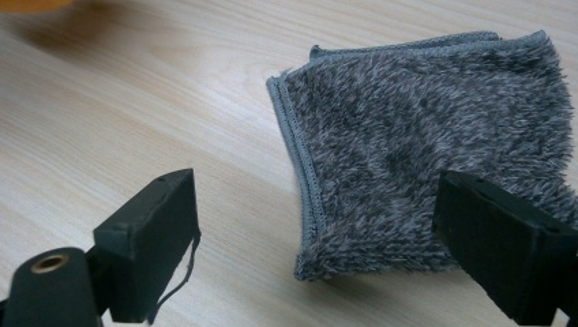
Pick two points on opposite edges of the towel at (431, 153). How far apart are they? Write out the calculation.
Actual size: about 13.8 cm
Endpoints: (293, 166), (571, 140)
Size in the image = sqrt((571 - 293)^2 + (166 - 140)^2) = 279 px
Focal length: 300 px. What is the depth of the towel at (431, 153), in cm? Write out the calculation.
Distance from the camera = focal length * actual size / size in the image = 300 * 13.8 / 279 = 14.8 cm
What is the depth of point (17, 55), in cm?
22.0
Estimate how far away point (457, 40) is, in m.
0.180
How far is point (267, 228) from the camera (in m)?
0.161
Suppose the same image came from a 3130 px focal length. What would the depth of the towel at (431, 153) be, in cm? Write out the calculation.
Distance from the camera = focal length * actual size / size in the image = 3130 * 13.8 / 279 = 154.8 cm
